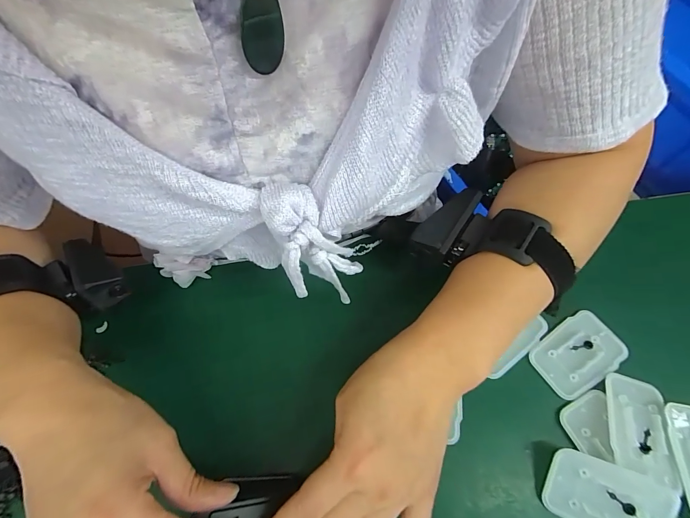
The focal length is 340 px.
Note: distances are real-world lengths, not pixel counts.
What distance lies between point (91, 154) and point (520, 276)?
0.229 meters

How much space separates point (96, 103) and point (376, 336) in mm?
219

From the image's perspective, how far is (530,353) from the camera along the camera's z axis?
0.852 ft

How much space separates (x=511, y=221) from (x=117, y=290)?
27.8 cm

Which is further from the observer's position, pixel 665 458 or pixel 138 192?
pixel 665 458

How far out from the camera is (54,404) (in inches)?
6.64

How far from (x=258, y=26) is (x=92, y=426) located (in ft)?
0.656

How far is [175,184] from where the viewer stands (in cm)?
15.1

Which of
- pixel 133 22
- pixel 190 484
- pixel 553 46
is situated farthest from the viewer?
pixel 190 484

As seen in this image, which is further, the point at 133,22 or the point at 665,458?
the point at 665,458

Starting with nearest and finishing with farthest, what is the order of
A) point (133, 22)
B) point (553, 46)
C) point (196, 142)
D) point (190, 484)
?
point (133, 22), point (196, 142), point (553, 46), point (190, 484)

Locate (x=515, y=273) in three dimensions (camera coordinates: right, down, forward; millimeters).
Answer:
(102, 9, 201)

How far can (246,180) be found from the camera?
167 millimetres

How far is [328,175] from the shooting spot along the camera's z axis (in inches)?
6.40

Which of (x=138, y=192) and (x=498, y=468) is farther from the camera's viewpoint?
(x=498, y=468)

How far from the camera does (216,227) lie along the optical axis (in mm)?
180

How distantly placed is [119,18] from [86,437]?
7.19 inches

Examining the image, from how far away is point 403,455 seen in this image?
0.576 ft

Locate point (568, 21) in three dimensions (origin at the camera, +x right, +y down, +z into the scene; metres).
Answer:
(0.108, -0.115, 0.162)

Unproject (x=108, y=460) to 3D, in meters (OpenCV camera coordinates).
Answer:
(-0.112, 0.095, 0.159)

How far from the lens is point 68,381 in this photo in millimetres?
176

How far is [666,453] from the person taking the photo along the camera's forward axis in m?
0.215

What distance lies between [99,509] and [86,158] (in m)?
0.153
